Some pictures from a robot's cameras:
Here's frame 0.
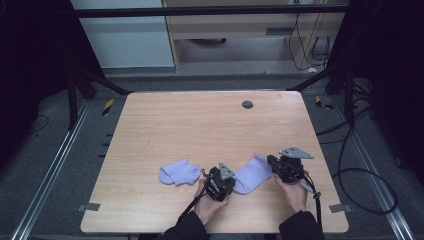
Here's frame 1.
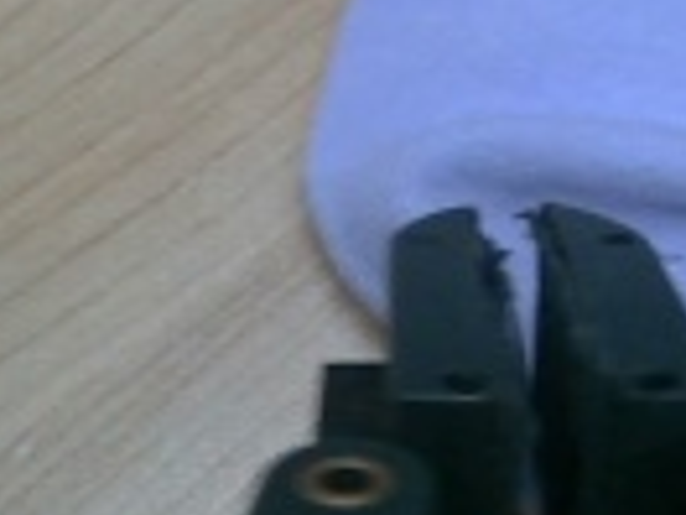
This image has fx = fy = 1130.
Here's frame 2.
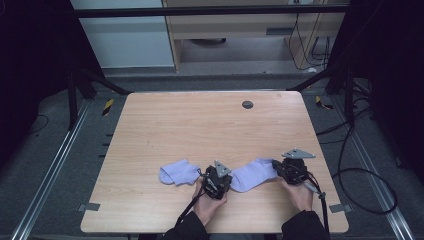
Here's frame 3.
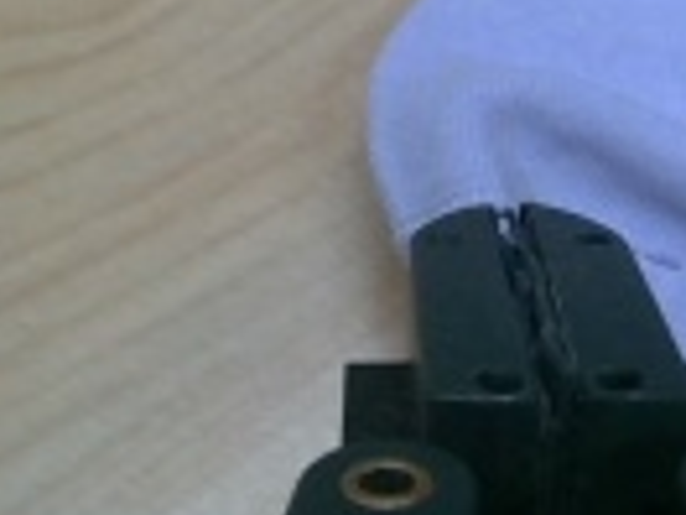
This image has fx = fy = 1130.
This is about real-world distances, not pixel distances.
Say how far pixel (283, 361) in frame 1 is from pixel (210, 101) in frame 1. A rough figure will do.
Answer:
~3cm
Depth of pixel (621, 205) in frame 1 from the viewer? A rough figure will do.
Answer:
~10cm
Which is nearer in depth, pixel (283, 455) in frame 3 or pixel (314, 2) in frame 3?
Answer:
Pixel (283, 455) in frame 3
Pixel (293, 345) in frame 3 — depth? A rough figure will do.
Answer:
~12cm
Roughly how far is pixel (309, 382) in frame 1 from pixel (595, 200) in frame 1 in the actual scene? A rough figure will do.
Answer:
~3cm
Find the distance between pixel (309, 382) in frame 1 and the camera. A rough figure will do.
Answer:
~11cm
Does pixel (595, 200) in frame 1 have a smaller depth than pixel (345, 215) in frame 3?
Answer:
Yep
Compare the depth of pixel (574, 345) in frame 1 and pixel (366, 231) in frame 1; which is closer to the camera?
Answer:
Pixel (574, 345) in frame 1
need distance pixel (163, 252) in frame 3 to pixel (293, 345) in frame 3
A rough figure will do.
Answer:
~2cm
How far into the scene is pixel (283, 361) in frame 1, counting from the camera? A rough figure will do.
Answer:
~11cm
